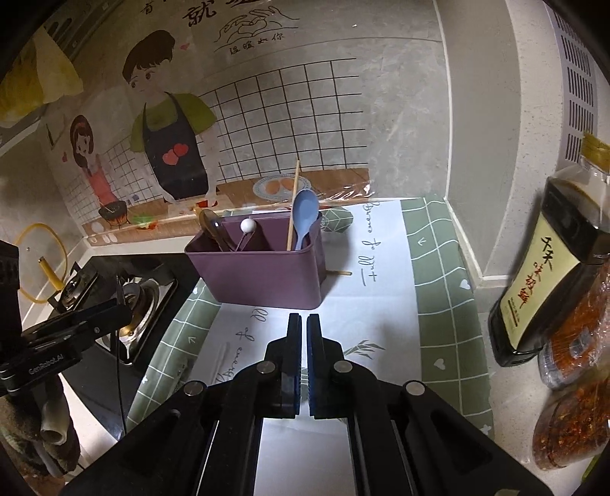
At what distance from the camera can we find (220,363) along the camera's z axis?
283 millimetres

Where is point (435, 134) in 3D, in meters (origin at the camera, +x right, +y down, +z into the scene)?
(0.214, -0.202, 0.299)

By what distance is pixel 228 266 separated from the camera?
29.7 cm

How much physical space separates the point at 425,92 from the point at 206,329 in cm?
50.3

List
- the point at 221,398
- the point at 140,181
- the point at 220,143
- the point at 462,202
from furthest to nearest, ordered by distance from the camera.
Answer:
1. the point at 140,181
2. the point at 220,143
3. the point at 462,202
4. the point at 221,398

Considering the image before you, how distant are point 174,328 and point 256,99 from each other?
403mm

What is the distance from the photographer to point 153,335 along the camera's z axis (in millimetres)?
328

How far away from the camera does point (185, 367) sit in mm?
281

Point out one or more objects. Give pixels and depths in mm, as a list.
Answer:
- bin [263,275]: 294 mm
- mat [381,244]: 386 mm

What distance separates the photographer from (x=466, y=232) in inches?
11.46

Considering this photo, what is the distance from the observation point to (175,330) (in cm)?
32.9

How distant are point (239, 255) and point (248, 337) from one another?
0.119 metres

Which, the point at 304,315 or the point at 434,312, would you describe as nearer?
the point at 434,312

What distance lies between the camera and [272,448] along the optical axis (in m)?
0.189

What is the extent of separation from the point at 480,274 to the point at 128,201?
0.830 metres

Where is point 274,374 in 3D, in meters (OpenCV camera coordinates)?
(-0.010, 0.040, 0.074)

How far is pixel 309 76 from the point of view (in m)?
0.282
